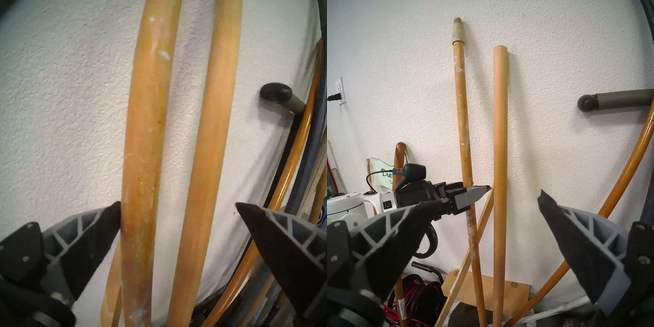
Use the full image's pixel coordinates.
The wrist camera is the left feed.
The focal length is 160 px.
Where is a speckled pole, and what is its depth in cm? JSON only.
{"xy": [142, 159], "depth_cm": 8.4}
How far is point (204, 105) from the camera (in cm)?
15.1
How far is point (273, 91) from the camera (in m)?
0.28
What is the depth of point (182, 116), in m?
0.22
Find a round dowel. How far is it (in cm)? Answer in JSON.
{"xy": [204, 159], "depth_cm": 15.1}
